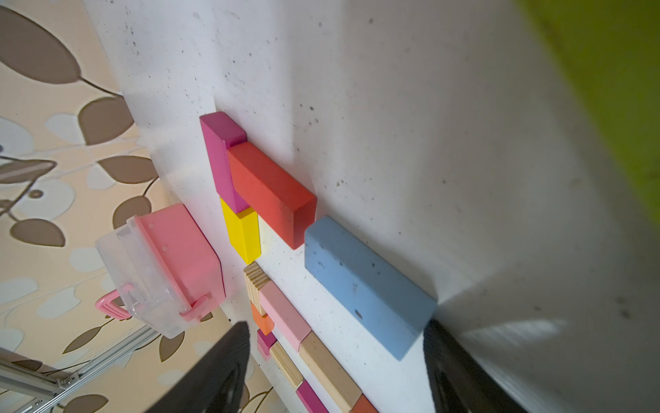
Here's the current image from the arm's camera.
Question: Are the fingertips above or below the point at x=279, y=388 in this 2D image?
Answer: above

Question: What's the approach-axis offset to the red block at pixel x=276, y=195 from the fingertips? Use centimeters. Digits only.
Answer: 4.0

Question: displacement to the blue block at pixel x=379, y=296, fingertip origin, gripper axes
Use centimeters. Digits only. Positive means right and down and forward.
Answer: 1.6, -1.9, 0.2

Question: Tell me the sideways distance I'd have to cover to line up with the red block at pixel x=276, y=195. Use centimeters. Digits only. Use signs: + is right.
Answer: -2.9

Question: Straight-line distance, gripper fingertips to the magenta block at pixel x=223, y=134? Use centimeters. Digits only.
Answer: 11.7

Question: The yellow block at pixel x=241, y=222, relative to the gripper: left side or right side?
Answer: left

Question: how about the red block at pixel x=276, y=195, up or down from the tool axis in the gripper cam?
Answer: up

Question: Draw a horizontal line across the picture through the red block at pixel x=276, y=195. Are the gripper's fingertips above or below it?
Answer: below

